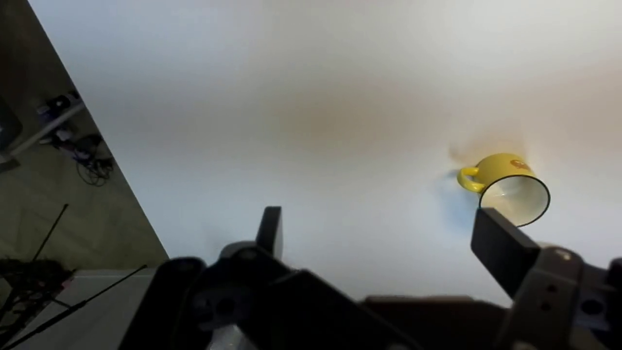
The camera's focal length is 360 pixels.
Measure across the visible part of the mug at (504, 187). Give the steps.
True size ≈ 11.7 cm
Edge pixels: (481, 160), (534, 220)
Size in the image = √((534 - 481)² + (220 - 160)²) = 80 px
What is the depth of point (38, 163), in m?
1.82
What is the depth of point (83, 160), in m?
1.69
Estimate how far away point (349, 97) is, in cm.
57.2
